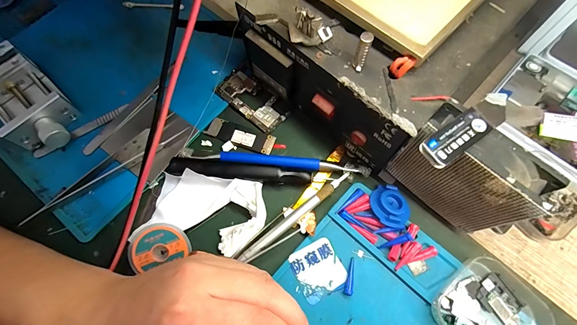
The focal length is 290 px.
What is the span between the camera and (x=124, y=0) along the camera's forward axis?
32.6 cm

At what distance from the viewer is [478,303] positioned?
20.8cm

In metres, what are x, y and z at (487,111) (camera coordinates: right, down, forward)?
(0.120, -0.031, 0.173)

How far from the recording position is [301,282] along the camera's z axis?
222 mm

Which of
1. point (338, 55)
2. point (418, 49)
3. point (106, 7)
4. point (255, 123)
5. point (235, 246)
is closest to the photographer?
point (418, 49)

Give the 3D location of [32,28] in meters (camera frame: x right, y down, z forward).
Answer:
(-0.283, -0.148, 0.316)

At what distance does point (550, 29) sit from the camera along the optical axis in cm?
26.3

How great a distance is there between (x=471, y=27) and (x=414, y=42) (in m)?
0.062

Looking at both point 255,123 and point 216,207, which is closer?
point 216,207

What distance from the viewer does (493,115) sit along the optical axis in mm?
173

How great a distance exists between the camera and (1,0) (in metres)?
0.315

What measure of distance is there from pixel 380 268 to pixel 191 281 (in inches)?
5.61

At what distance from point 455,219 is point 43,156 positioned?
0.364 m

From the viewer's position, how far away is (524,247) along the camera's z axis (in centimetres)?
23.3

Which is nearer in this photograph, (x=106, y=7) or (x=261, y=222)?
(x=261, y=222)

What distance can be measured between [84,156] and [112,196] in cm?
5.1

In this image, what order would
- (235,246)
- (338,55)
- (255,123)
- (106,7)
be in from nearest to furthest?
(338,55), (235,246), (255,123), (106,7)

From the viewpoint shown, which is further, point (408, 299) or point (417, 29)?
point (408, 299)

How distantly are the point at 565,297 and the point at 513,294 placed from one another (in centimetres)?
4.9

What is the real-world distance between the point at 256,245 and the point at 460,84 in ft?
0.610

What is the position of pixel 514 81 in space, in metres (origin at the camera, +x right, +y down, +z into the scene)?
(0.223, -0.080, 0.284)

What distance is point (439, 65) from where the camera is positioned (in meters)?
0.192

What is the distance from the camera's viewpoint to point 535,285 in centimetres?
22.2
